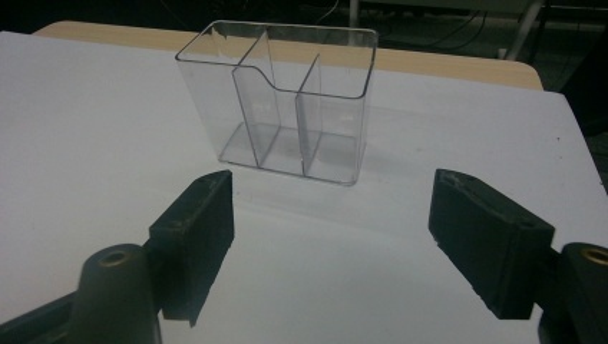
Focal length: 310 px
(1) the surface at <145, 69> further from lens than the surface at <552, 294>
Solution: yes
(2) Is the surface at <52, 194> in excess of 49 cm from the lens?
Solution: no
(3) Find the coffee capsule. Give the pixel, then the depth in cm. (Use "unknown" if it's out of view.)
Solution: unknown
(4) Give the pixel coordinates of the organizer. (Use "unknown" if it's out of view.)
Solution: <287, 101>
